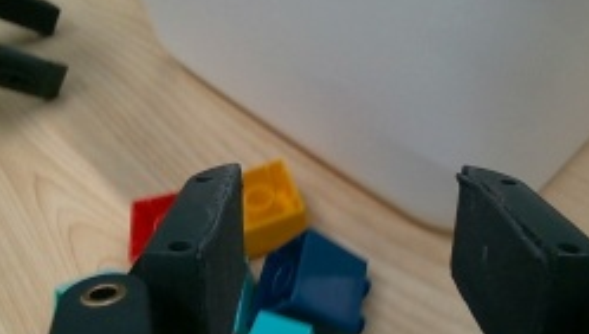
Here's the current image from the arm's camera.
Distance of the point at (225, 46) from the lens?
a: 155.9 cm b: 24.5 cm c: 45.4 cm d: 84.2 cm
b
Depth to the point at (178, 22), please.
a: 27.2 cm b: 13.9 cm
a
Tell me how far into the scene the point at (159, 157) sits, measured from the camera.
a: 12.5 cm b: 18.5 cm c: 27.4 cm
c
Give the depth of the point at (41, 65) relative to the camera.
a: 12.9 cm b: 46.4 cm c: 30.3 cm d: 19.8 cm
c
